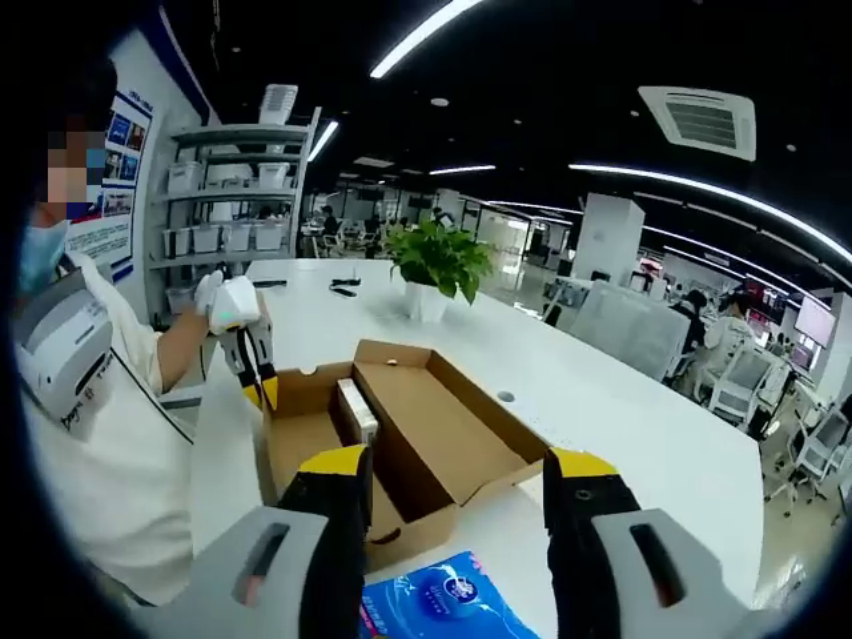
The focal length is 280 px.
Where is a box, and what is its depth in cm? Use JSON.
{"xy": [450, 449], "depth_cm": 31.4}
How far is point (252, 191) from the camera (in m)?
1.64
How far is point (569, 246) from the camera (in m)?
5.02
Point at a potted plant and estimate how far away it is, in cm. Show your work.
Position in the image: (439, 260)
Opposite edges: (406, 281), (486, 245)
Size in the image = √((486 − 406)² + (281 − 245)²) = 88 px
Real size ≈ 27.6 cm
Distance = focal length × real size ÷ size in the image = 280 × 27.6 ÷ 88 = 87.8 cm
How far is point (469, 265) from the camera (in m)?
0.84
